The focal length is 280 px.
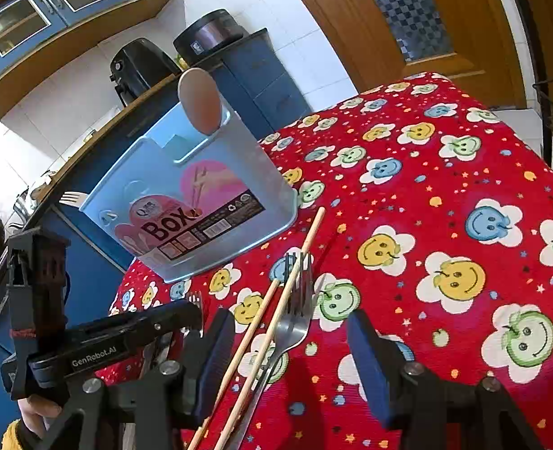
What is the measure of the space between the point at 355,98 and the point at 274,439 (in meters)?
0.433

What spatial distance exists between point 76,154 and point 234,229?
612mm

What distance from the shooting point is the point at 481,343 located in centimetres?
9.1

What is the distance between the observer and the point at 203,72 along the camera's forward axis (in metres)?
0.156

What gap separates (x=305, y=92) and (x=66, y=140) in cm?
125.0

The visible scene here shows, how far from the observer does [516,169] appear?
0.443 ft

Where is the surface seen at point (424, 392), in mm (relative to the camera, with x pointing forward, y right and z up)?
(59, 42, -47)

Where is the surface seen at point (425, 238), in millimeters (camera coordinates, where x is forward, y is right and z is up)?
(154, 92, -7)

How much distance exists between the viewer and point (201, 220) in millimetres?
241

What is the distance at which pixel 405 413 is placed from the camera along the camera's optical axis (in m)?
0.057

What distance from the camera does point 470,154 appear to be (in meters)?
0.172

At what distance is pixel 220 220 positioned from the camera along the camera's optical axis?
0.796 ft

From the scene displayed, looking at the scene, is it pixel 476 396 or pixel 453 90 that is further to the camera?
pixel 453 90

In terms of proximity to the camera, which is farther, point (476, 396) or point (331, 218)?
point (331, 218)

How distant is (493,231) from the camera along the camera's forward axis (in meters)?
0.123

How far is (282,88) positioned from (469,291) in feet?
4.544

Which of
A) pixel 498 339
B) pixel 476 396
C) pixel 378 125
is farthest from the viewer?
pixel 378 125

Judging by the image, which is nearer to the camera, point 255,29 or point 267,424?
point 267,424

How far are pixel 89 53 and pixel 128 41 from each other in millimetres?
250

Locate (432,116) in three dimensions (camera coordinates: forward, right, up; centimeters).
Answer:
(23.4, 15.6, 11.3)

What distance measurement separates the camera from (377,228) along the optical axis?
7.20 inches

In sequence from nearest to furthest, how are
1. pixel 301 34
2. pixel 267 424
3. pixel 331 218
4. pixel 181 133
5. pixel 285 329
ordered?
pixel 267 424, pixel 285 329, pixel 331 218, pixel 181 133, pixel 301 34

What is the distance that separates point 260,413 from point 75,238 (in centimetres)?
68.3
